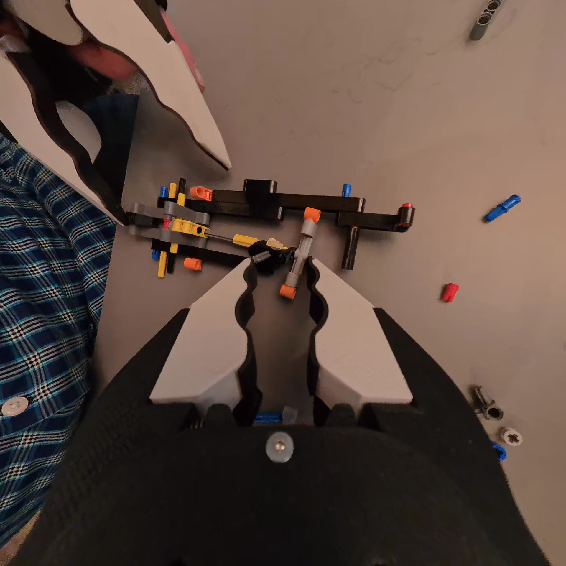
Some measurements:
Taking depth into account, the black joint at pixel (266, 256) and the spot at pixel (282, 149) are 8 centimeters apart.
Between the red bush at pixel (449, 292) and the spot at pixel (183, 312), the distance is 13 centimeters.
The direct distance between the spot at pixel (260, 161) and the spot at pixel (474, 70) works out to 14 centimeters.
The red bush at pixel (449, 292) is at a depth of 13 centimeters.
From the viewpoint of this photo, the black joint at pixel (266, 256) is 14 centimeters away.
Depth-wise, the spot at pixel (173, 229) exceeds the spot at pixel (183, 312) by 7 centimeters.
